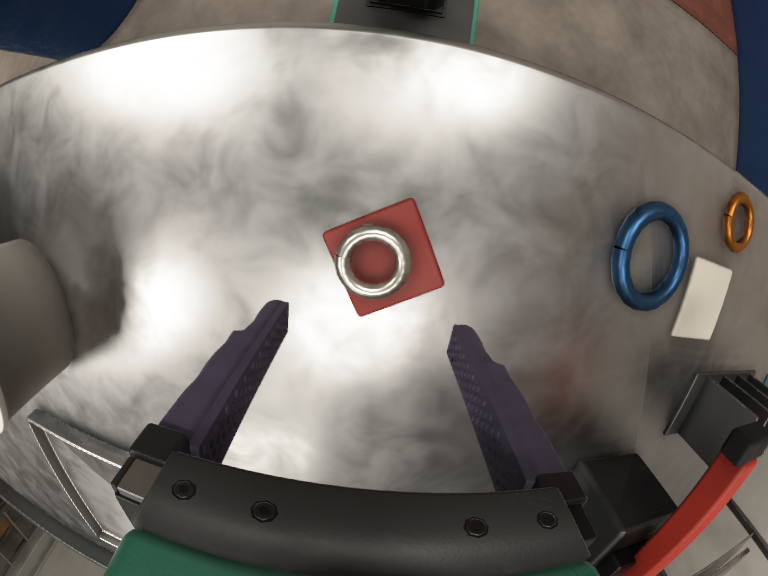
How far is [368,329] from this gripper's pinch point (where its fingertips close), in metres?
0.099

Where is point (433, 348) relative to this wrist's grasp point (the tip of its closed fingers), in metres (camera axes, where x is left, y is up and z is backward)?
(-0.047, -0.029, -0.105)

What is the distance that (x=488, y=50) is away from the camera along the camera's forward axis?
200 millimetres

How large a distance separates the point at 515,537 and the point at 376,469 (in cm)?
30.7

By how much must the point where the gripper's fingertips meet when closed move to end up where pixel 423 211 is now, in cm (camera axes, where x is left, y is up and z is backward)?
(-3.5, 7.4, -7.0)

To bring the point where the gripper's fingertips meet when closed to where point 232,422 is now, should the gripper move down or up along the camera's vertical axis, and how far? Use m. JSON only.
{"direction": "down", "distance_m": 0.021}

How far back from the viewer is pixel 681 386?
0.304 metres

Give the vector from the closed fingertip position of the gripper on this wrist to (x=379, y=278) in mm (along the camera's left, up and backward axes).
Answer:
(-4, 27, -78)

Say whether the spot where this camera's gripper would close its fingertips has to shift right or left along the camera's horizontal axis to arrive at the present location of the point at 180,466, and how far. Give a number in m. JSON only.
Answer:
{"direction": "left", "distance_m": 0.031}

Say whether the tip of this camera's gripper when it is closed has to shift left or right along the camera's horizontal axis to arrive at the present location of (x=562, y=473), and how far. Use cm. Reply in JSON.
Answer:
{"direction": "right", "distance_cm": 5.4}

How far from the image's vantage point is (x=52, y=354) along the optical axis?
22.9 cm

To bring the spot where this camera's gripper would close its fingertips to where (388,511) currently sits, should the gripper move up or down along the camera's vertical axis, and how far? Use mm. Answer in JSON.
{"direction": "down", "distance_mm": 19}

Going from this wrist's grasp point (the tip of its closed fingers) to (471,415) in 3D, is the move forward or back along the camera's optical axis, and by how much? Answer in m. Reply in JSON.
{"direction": "back", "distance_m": 0.048}

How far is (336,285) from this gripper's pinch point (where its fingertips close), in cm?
9.4

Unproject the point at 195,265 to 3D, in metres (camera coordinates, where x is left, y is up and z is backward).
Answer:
(0.152, 0.018, -0.246)

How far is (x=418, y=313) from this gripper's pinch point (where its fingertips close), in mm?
101

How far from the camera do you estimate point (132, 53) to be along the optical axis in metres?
0.184

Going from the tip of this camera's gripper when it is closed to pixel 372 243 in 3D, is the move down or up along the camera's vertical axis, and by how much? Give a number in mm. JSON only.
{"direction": "up", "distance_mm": 51}

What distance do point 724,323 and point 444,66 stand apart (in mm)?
446

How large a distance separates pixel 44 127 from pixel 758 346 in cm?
97.4
